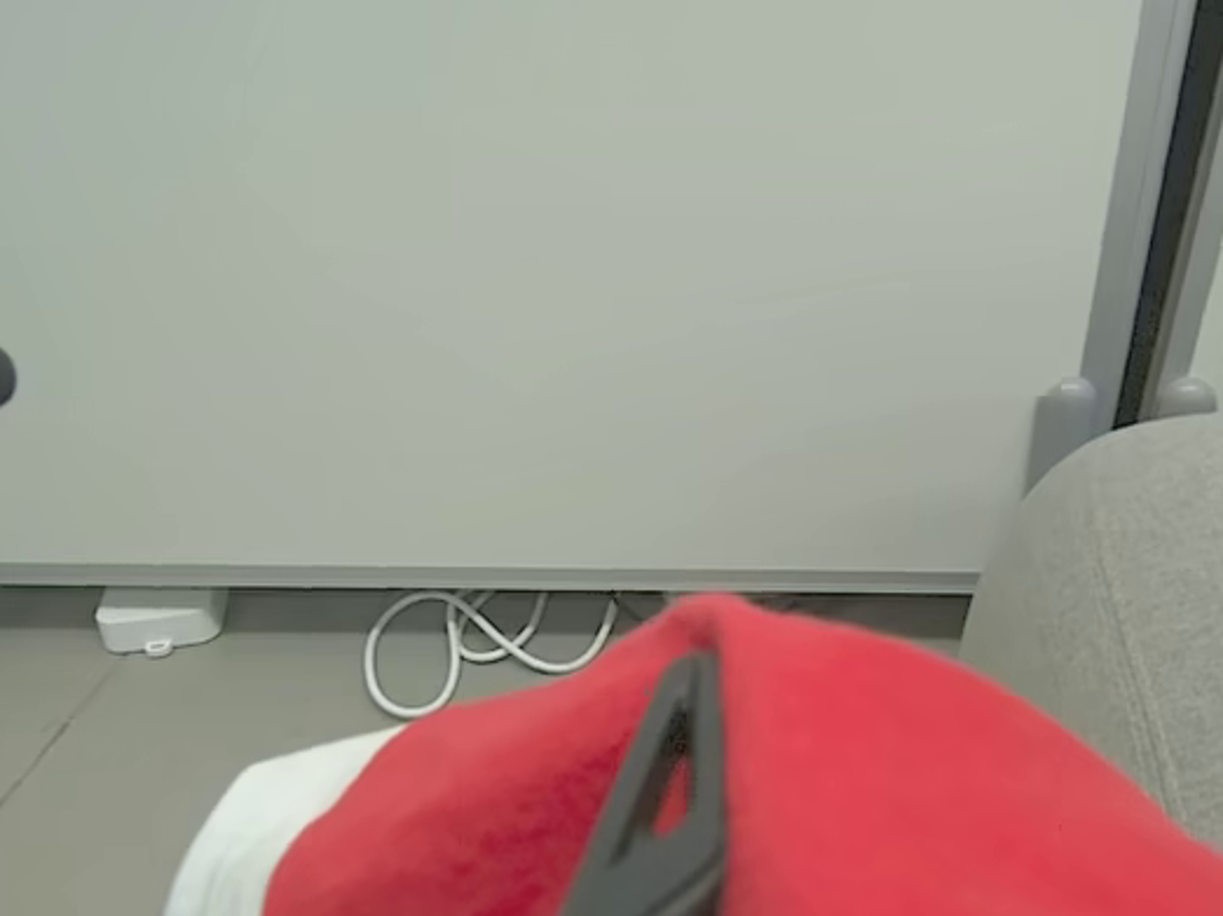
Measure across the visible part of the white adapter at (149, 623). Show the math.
True span ~ 9.6 cm
Edges: (97, 623), (221, 623)
Span in the image = 221 - 97 = 124 px
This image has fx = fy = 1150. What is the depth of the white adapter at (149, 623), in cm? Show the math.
Depth = focal length * true span / span in the image = 1150 * 9.6 / 124 = 89.0 cm
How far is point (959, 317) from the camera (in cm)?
74.9
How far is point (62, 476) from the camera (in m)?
0.850
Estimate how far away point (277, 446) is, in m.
0.828
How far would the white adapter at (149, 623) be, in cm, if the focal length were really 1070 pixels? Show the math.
Depth = focal length * true span / span in the image = 1070 * 9.6 / 124 = 82.8 cm
